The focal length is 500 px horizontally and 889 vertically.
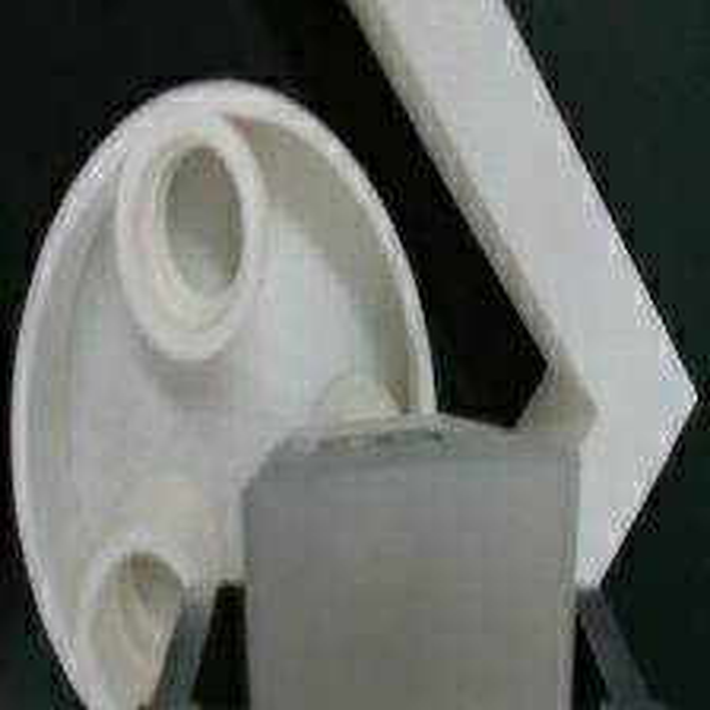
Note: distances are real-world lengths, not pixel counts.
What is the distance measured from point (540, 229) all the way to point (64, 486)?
136mm

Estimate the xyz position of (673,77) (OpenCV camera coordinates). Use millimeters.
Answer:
(94, -46, 151)

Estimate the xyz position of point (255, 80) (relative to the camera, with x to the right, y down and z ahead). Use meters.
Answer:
(-0.029, -0.042, 0.141)

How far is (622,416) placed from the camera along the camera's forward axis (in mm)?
130

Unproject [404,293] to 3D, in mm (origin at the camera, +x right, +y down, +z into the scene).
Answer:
(12, -9, 135)

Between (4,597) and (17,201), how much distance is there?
0.069 meters

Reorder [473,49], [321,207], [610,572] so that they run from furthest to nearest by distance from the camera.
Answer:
[610,572] > [321,207] > [473,49]

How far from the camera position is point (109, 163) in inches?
4.97

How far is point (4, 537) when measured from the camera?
0.151 meters

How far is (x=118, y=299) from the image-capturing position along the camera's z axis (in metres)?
0.142

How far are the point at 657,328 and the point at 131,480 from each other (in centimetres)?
14.6

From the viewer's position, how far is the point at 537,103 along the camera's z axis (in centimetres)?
11.8

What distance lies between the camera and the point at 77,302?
0.141 metres

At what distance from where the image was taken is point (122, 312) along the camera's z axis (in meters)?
0.142

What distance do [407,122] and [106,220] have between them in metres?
0.085

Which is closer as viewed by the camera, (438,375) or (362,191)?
(362,191)

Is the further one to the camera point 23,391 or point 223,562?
point 223,562

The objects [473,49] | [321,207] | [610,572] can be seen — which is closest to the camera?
[473,49]

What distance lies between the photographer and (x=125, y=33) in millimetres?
137

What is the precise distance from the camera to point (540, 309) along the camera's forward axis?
0.129 meters

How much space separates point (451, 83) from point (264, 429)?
0.250 feet

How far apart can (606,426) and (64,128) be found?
15.2 cm

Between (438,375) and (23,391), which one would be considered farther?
(438,375)
